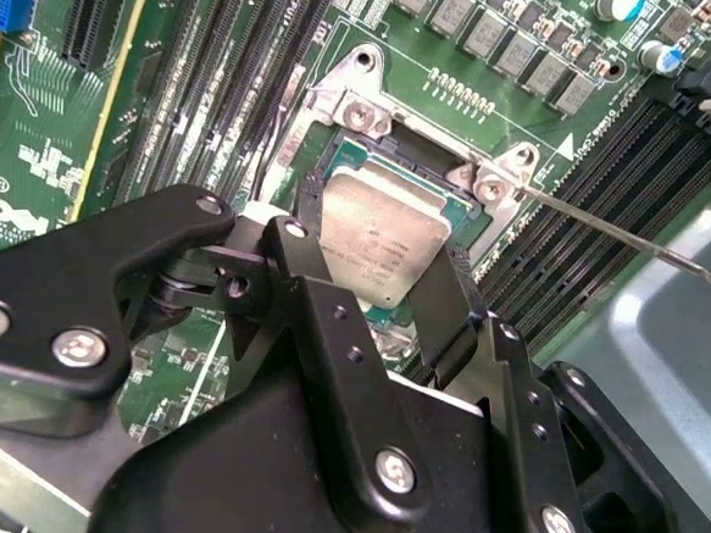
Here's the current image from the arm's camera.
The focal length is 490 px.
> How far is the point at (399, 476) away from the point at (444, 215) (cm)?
10.1 centimetres
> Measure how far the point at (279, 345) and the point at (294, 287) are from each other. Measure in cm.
1.2 centimetres
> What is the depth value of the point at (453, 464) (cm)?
7.9 centimetres
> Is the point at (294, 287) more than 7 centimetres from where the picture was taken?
yes
